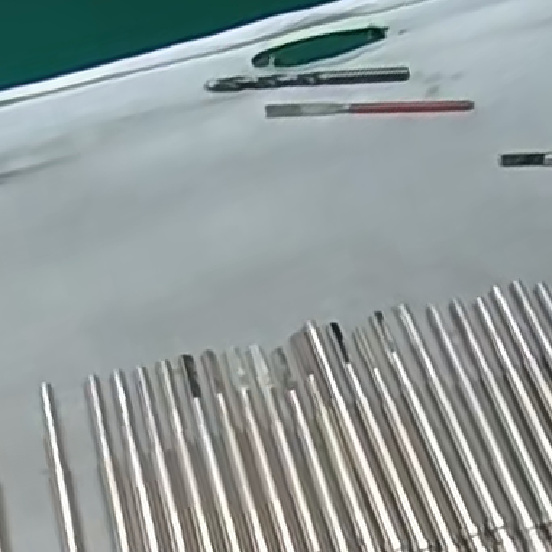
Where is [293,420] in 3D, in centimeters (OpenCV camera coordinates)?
(0.7, 6.1, 38.3)

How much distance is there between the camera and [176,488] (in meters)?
0.366

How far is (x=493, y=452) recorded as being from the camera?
1.239ft

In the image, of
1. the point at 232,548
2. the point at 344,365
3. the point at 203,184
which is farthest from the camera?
the point at 203,184

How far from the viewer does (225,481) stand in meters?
0.368

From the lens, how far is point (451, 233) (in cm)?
43.9

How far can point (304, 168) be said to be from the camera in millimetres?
457

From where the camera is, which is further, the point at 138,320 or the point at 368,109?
the point at 368,109

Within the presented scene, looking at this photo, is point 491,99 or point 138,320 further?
point 491,99

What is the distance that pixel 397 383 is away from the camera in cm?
39.3

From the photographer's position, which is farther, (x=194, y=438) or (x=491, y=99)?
(x=491, y=99)

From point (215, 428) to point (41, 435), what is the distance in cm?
7.1

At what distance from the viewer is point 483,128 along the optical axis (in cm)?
47.8

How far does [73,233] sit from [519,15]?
0.923 feet

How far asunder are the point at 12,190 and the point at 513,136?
0.252 metres

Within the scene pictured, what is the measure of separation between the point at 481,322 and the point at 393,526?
0.344 ft

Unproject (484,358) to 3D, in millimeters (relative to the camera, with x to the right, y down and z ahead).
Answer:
(92, 36, 403)

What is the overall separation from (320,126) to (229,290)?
10.7 centimetres

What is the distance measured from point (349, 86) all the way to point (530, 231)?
0.124m

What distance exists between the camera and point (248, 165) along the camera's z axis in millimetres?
456

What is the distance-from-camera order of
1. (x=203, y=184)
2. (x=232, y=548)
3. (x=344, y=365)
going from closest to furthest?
(x=232, y=548) → (x=344, y=365) → (x=203, y=184)

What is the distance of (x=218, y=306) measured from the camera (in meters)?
0.414

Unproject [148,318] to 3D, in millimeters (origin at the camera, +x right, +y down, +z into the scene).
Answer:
(-57, 19, 409)
